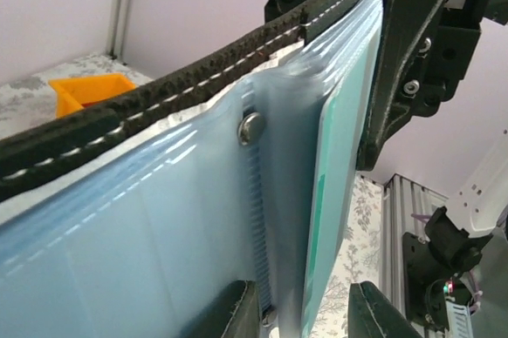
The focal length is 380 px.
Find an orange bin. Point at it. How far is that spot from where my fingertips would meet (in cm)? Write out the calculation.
Where the fingertips would meet: pixel (304, 302), depth ≈ 9.5 cm
Orange bin: pixel (84, 92), depth ≈ 60.4 cm
Ahead = object depth − fingertip depth = 60.4 − 9.5 = 50.9 cm
Right of the fingertips ≈ -34.5 cm
Down from the fingertips ≈ -15.3 cm
Distance = √(ahead² + right² + down²) = √(50.9² + (-34.5)² + (-15.3)²) = 63.4 cm
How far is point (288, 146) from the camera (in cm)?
7.9
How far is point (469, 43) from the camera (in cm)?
17.5
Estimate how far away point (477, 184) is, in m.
0.525
